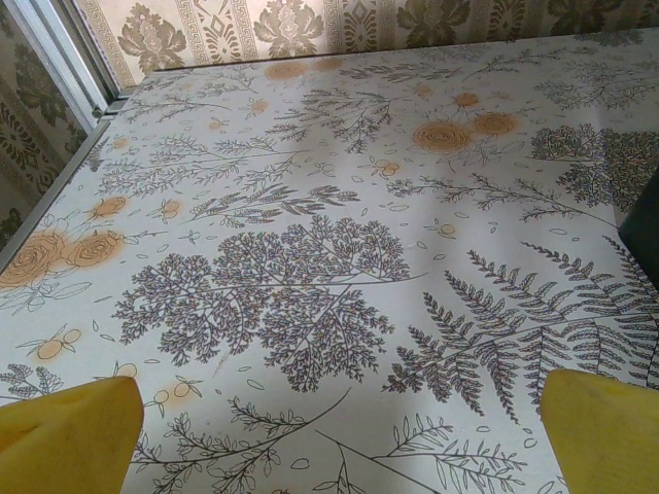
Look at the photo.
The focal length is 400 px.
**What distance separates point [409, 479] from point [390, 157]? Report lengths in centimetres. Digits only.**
19.7

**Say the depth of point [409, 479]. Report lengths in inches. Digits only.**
5.8

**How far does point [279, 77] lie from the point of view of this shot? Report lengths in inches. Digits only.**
14.9

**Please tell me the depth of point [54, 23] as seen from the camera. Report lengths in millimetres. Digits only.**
369

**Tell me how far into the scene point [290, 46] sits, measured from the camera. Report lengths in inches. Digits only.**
16.2

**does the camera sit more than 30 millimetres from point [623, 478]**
Yes

